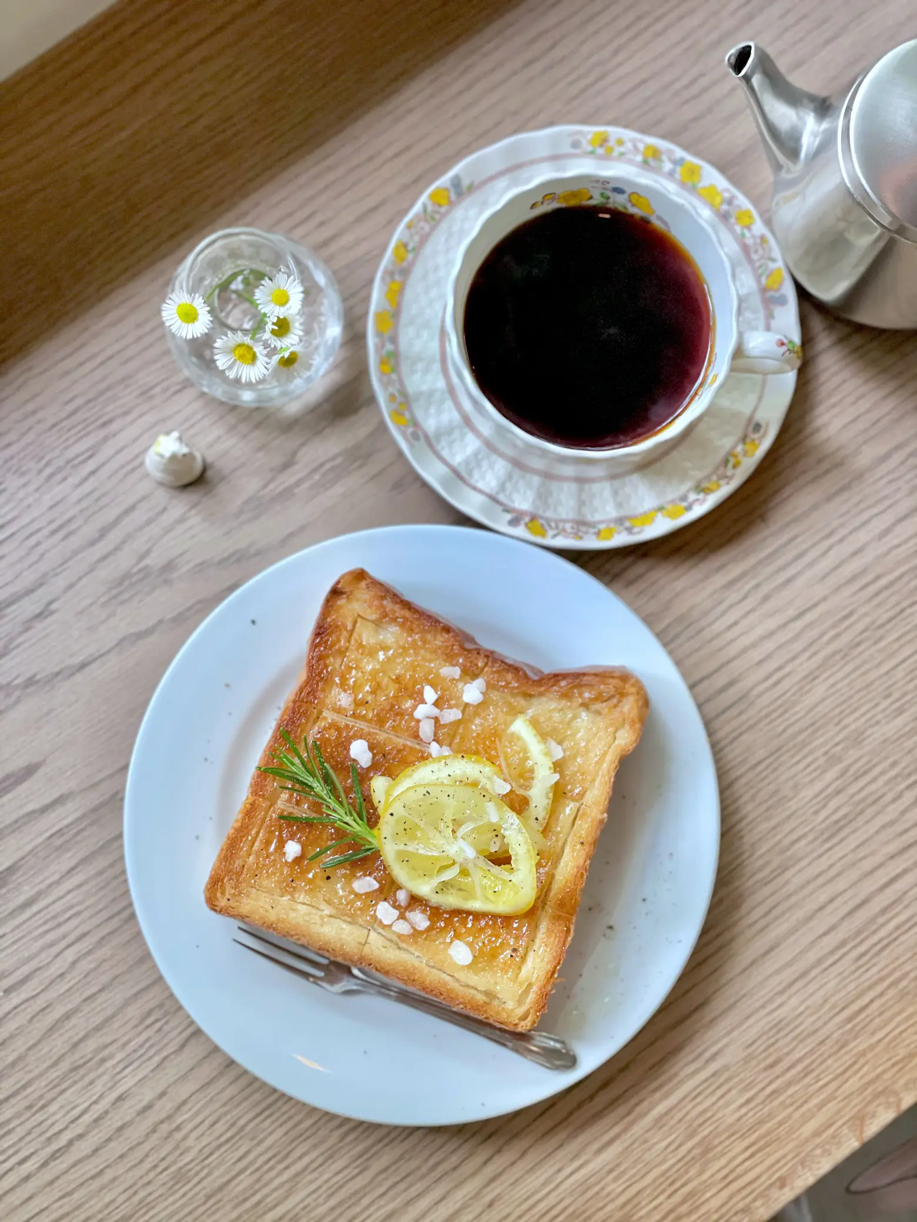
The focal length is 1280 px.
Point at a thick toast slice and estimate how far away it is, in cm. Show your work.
Pixel: (380, 712)
Edge pixels: (414, 987), (439, 621)
Span in the image = √((439 - 414)² + (987 - 621)²) = 367 px
Physical span ≈ 13.0 cm
Depth = focal length × physical span / span in the image = 1280 × 13.0 / 367 = 45.3 cm
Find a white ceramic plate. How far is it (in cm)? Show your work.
Pixel: (374, 1029)
Edge pixels: (125, 829), (716, 833)
Span in the image = √((716 - 125)² + (833 - 829)²) = 591 px
Physical span ≈ 21.3 cm
Depth = focal length × physical span / span in the image = 1280 × 21.3 / 591 = 46.1 cm
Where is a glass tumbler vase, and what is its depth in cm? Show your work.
Pixel: (240, 312)
Edge pixels: (224, 230), (290, 400)
Span in the image = √((290 - 224)² + (400 - 230)²) = 182 px
Physical span ≈ 6.7 cm
Depth = focal length × physical span / span in the image = 1280 × 6.7 / 182 = 47.1 cm
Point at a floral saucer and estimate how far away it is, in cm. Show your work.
Pixel: (517, 465)
Edge pixels: (396, 234), (738, 483)
Span in the image = √((738 - 396)² + (483 - 234)²) = 423 px
Physical span ≈ 15.2 cm
Depth = focal length × physical span / span in the image = 1280 × 15.2 / 423 = 46.0 cm
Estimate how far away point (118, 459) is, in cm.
48.1
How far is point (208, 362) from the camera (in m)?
0.464
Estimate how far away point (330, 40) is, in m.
0.471
